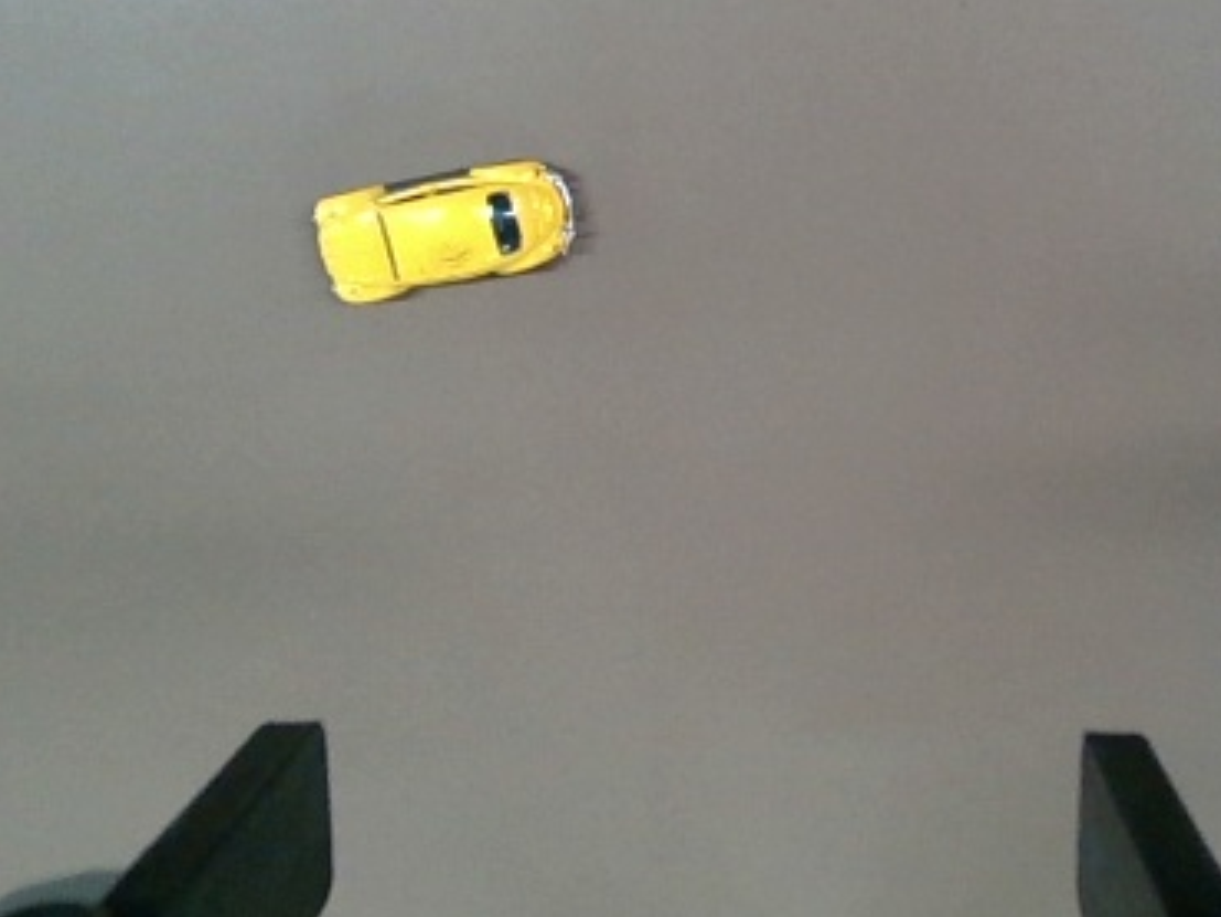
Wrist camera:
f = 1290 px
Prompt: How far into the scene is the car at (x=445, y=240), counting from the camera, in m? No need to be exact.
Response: It's about 0.52 metres away.

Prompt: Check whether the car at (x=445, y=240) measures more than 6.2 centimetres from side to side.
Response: no

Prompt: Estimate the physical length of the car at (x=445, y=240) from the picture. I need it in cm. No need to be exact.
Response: Estimated 11 centimetres.

